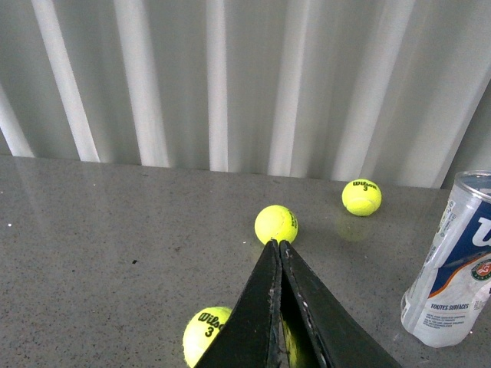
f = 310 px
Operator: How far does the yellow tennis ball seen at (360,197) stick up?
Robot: Its top is 61 mm up.
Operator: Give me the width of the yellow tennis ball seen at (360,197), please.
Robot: Maybe 68 mm.
